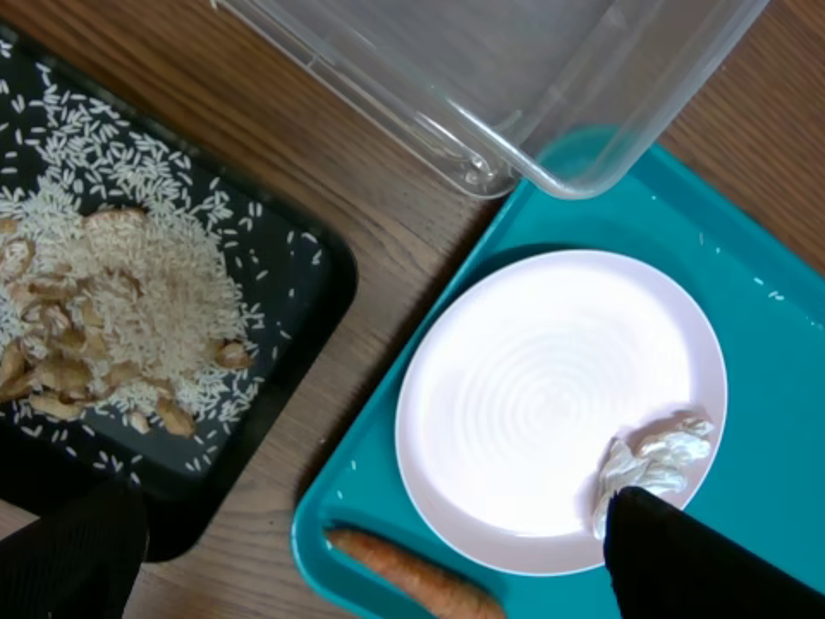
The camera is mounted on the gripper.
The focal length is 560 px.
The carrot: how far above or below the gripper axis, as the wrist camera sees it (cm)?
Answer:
down by 20.5
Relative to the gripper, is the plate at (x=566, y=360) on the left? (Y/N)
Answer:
N.
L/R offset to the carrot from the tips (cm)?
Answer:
right by 2.4
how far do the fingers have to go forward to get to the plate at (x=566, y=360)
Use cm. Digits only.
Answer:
19.3
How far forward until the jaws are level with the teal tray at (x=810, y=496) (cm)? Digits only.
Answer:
19.5
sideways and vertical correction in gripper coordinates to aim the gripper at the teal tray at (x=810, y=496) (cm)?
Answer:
right by 27.6, down by 18.9
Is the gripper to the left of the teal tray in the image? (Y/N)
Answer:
Y.
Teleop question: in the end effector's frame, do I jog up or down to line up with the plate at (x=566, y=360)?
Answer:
down
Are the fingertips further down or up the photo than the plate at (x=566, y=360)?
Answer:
Down.
